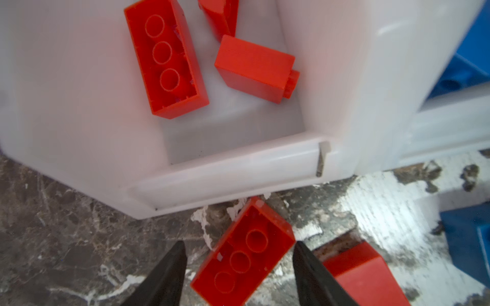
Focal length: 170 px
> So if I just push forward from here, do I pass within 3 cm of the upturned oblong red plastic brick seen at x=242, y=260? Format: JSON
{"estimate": true}
